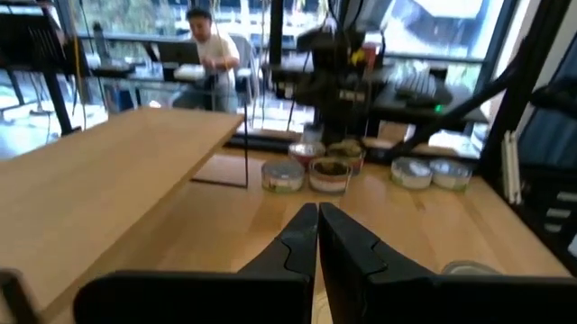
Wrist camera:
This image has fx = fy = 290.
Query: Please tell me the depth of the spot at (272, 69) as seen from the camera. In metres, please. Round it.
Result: 0.53 metres
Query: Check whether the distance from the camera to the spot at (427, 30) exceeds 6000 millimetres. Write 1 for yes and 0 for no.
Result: 0
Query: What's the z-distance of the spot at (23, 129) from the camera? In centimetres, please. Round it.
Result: 265 centimetres
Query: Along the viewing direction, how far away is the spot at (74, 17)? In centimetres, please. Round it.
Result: 227 centimetres
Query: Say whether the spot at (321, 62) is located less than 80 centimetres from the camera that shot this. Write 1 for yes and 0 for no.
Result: 1
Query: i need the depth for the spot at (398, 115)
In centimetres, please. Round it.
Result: 88 centimetres
